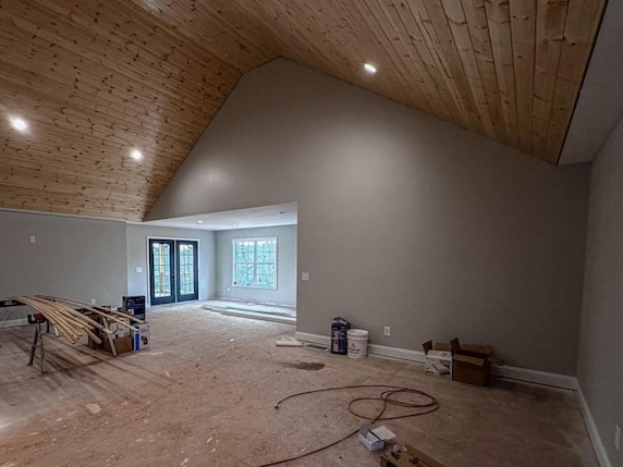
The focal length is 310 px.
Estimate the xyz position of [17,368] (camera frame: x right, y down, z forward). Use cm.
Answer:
(-386, 178, 430)

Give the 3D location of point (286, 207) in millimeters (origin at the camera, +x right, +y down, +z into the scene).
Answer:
(-439, -480, 5795)

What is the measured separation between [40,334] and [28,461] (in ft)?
7.68

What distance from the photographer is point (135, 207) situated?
313 inches

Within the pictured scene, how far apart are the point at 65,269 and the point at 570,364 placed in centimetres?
957

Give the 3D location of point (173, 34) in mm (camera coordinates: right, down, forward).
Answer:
(-2007, -2919, 4732)

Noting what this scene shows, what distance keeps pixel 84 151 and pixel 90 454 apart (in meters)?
5.31

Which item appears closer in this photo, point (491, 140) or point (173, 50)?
point (491, 140)

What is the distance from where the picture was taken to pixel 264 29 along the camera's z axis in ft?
15.1

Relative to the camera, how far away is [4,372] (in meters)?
4.14

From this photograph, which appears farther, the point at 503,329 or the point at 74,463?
the point at 503,329

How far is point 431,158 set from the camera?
4.17 metres

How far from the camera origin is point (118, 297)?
8.42 metres

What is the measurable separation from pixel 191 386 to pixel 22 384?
1.98 metres

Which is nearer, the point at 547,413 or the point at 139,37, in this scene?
the point at 547,413

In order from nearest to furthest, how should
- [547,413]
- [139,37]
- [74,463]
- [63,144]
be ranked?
[74,463]
[547,413]
[139,37]
[63,144]

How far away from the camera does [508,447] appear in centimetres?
234

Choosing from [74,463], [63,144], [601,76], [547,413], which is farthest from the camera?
[63,144]

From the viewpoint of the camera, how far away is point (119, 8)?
13.5 ft

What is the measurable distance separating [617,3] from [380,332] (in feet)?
13.4

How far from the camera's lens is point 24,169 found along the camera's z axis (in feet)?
18.8

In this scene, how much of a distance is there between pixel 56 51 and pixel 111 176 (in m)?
2.82

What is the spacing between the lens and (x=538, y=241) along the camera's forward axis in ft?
11.5
